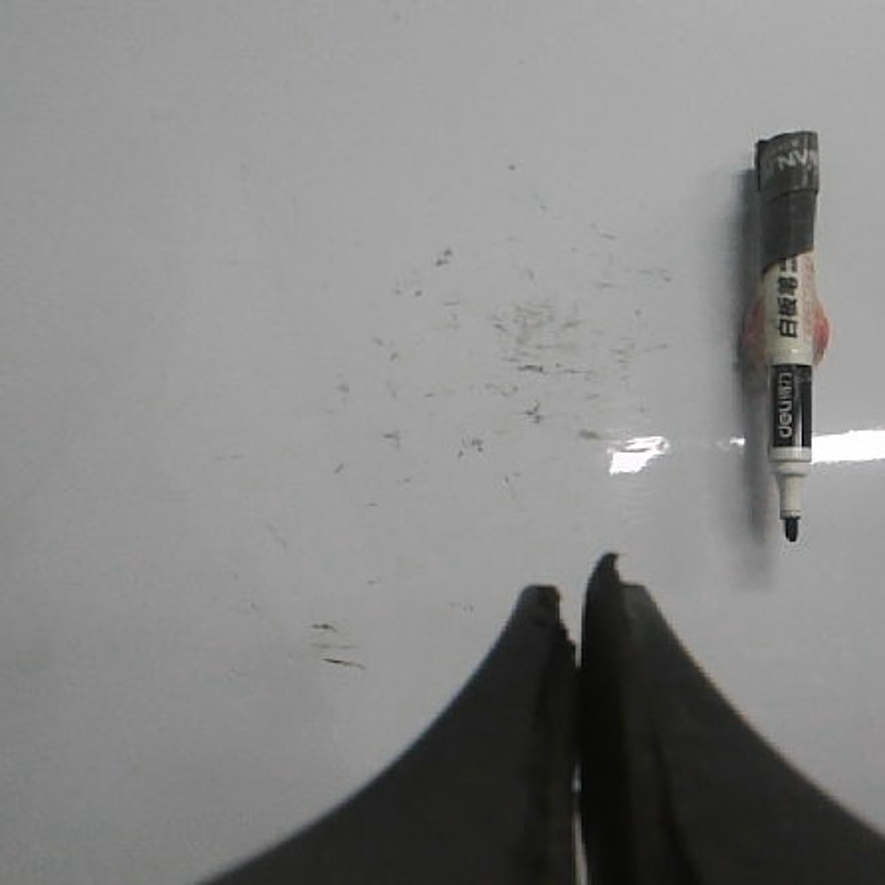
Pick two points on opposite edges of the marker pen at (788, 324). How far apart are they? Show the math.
Real size ~ 13.6 cm
Edge pixels: (786, 134), (791, 540)
Size in pixels = sqrt((791 - 786)**2 + (540 - 134)**2) = 406 px
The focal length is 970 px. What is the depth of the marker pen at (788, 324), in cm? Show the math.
Distance from the camera = focal length * real size / size in pixels = 970 * 13.6 / 406 = 32.5 cm
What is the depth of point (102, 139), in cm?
34.8
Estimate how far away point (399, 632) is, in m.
0.336
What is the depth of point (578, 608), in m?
0.334
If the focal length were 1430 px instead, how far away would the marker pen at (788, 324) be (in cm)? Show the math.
Distance from the camera = focal length * real size / size in pixels = 1430 * 13.6 / 406 = 47.9 cm
